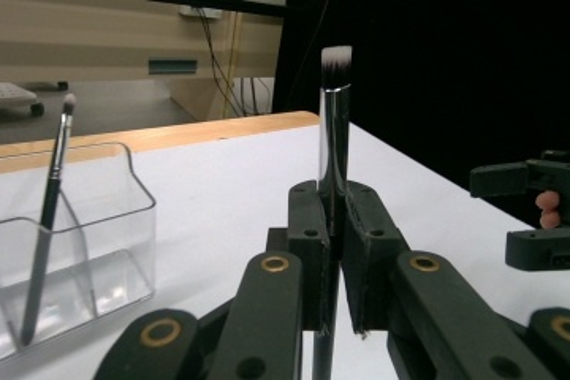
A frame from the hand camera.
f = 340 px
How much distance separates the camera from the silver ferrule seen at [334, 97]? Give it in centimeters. Around 8.7 cm.
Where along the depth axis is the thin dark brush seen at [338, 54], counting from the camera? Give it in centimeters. Looks like 8.3 cm.
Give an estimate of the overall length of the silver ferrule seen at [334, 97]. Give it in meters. Looks like 0.040 m.
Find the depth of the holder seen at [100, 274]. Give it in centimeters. The holder seen at [100, 274] sits about 21.3 cm away.
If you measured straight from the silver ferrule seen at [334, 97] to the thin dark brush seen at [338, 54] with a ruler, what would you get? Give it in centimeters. Just about 1.0 cm.
